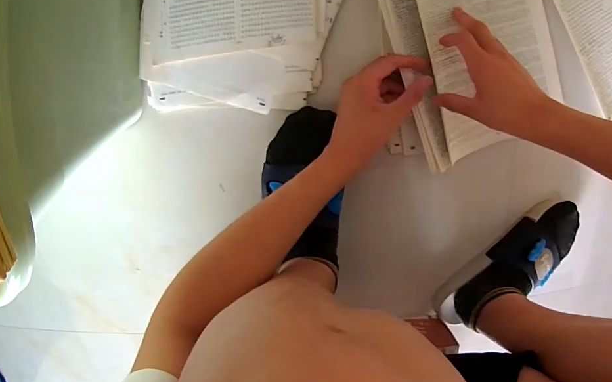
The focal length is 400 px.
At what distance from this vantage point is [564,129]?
0.987ft

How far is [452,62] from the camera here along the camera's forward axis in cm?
47.1

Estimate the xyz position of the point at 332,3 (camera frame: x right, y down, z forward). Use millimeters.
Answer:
(20, -221, 442)

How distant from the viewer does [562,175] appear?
0.520 m

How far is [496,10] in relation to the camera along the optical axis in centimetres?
43.9

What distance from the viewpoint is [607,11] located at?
0.426 metres

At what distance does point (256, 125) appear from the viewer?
50.3cm

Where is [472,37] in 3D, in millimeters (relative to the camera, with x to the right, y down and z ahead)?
(175, -174, 396)

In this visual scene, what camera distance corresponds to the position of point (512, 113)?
349 millimetres

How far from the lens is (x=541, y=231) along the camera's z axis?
514 millimetres

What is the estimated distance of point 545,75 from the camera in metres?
0.461

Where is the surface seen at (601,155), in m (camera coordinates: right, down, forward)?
(0.245, -0.033, 0.272)
